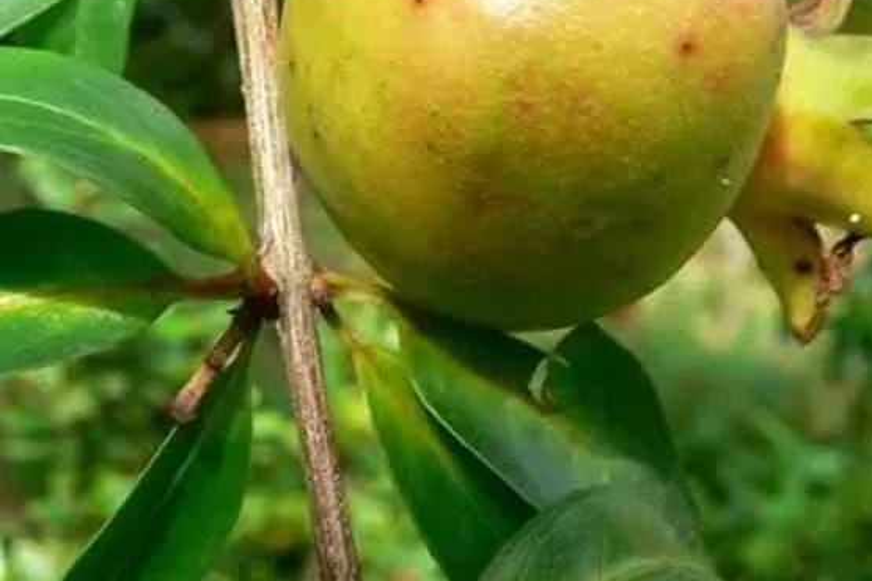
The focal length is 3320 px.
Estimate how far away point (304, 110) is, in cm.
40.6
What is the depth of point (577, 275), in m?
0.397
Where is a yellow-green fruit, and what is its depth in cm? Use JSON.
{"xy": [531, 66], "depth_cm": 38.6}
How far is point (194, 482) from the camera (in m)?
0.429
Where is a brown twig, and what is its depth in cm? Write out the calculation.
Pixel: (214, 365)
Opposite edges: (175, 420), (255, 308)
Span in the image = sqrt((255 - 175)^2 + (420 - 308)^2) = 138 px
True span ≈ 1.7 cm
Depth = focal length * true span / span in the image = 3320 * 1.7 / 138 = 40.9 cm
